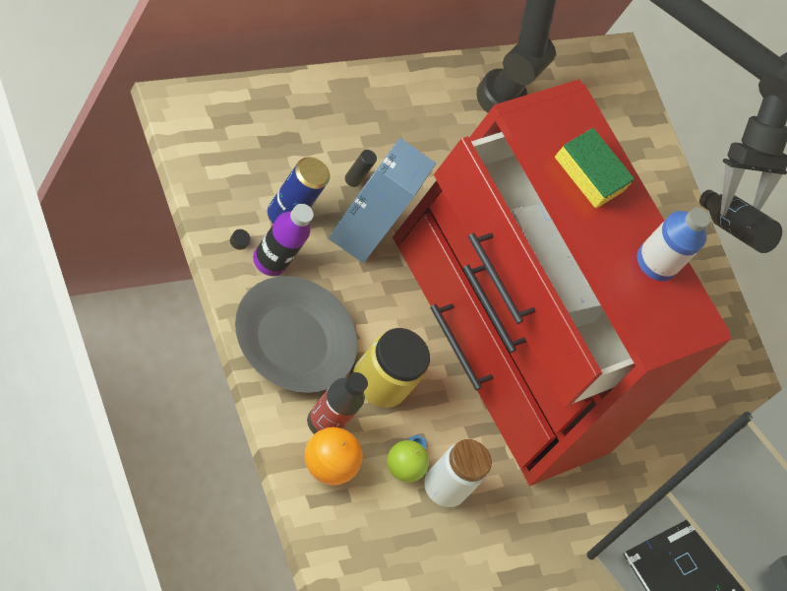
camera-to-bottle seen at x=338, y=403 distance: 12.3 feet.
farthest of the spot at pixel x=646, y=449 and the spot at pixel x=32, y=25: The spot at pixel x=32, y=25.
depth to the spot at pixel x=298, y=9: 13.3 feet.
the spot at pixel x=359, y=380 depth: 12.2 feet.
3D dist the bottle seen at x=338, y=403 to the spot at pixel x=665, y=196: 2.6 feet.
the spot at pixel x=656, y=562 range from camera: 12.8 feet.
